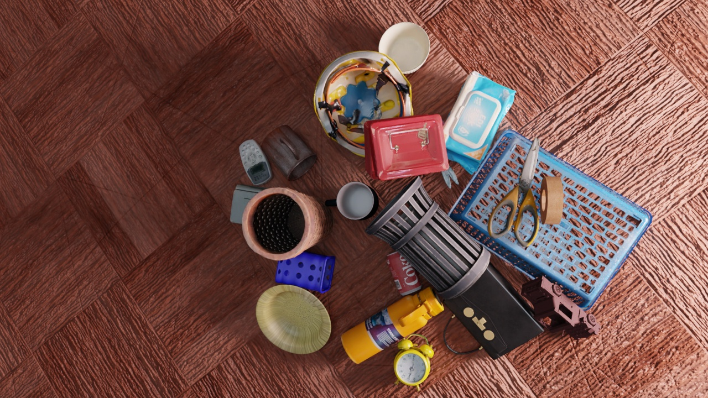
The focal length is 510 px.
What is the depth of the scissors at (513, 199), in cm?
103.7
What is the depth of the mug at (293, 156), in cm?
118.3
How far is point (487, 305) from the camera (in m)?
1.078
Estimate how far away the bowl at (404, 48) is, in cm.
116.7
